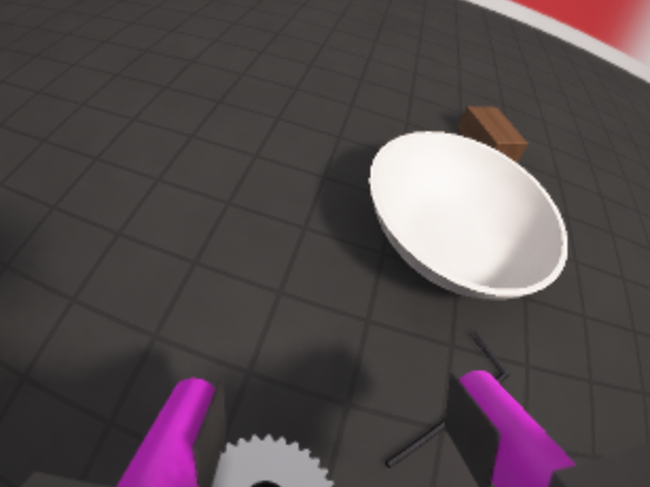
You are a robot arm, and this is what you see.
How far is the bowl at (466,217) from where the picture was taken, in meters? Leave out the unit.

0.23

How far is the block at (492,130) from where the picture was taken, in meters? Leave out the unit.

0.26

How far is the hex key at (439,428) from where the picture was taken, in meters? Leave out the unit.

0.16

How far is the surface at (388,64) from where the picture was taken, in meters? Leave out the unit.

0.33

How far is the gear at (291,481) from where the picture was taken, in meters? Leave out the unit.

0.12

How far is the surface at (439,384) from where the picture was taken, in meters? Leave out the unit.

0.17

